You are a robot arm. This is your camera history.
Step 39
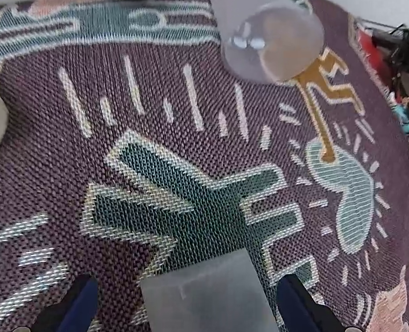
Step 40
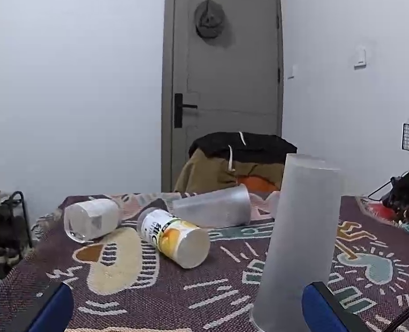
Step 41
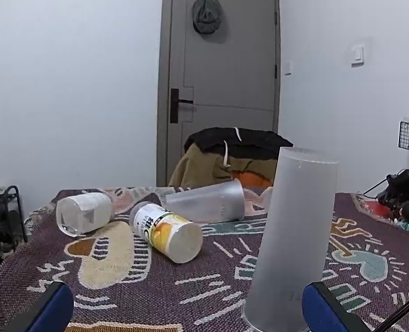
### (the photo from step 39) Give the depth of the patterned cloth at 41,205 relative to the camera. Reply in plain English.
Estimated at 13.1 cm.

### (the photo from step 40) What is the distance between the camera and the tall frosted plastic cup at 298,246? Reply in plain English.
About 23.1 cm from the camera.

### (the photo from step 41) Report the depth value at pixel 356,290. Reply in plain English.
Roughly 31.2 cm.

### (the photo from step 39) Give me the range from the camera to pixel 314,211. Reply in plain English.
I'd say 21.5 cm.

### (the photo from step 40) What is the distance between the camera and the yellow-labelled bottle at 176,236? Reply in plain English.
37.3 cm.

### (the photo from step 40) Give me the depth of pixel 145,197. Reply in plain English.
About 61.3 cm from the camera.

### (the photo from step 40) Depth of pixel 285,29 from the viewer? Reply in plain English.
Its depth is about 185.5 cm.

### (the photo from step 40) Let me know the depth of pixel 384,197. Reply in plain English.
77.2 cm.

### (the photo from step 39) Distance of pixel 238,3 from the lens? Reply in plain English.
About 19.3 cm.

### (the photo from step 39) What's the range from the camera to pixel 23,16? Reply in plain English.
About 16.8 cm.

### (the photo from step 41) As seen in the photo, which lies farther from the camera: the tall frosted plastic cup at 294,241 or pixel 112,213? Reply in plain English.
Probably pixel 112,213.

